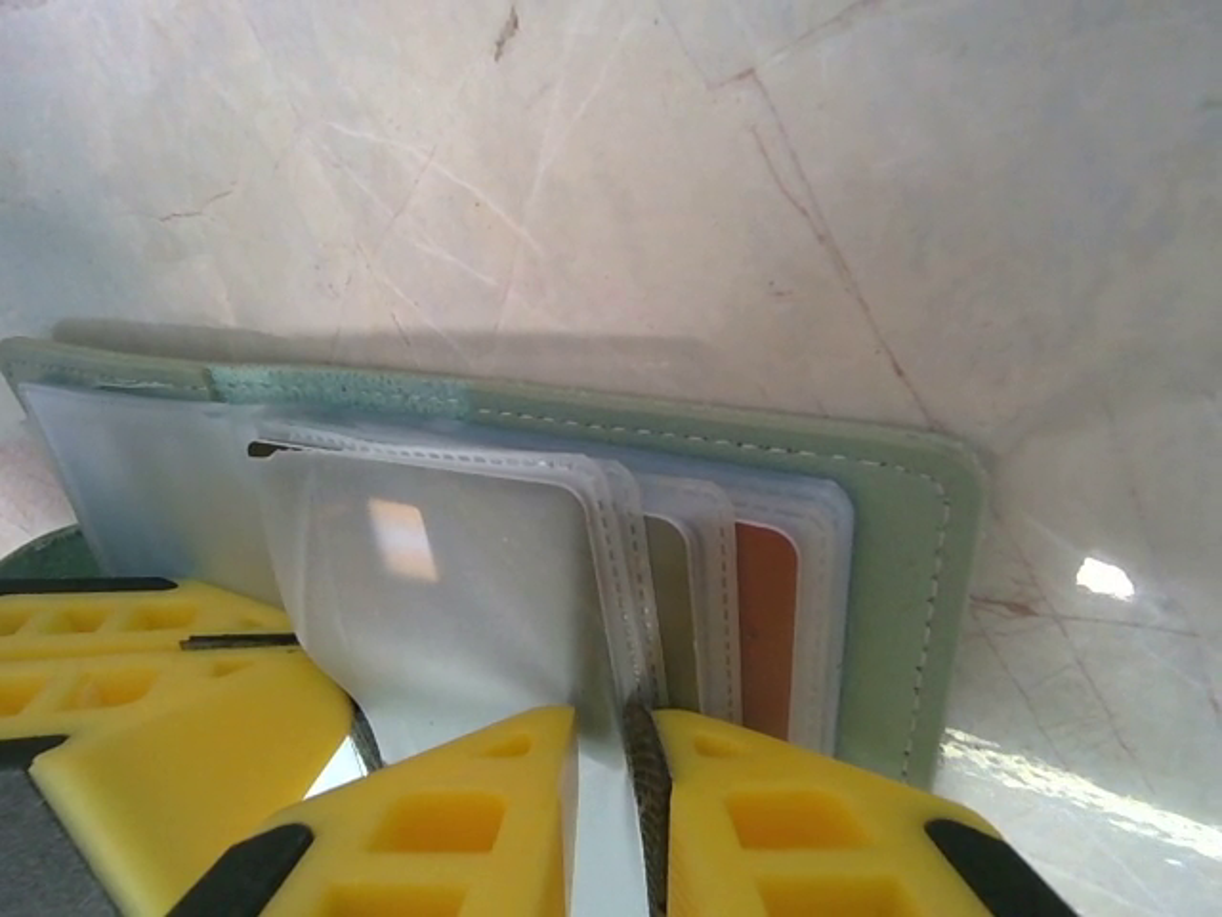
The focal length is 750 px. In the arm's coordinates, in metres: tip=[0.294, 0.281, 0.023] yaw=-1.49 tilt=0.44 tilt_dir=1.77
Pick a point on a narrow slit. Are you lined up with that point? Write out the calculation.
Narrow slit: at (608, 765)
Where the gripper would land: (616, 740)
Error right in the picture ≈ 0.000 m
Error up in the picture ≈ -0.005 m
Picture right, in the arm's axes = (cos(yaw), sin(yaw)) = (cos(-1.49), sin(-1.49)) = (0.081, -0.997)
Picture up, in the arm's axes = (-sin(yaw), cos(yaw)) = (0.997, 0.081)
Move = error right × picture right + error up × picture up = 0.000 × (0.081, -0.997) + (-0.005) × (0.997, 0.081) = (-0.005, 0.000) m
Goal = tip + move = (0.294, 0.281) + (-0.005, 0.000) = (0.289, 0.281) m
Length of the move = √((-0.005)² + 0.000²) = 0.005 m
Lined up (within 0.02 m)? 0.005 < 0.02, so yes
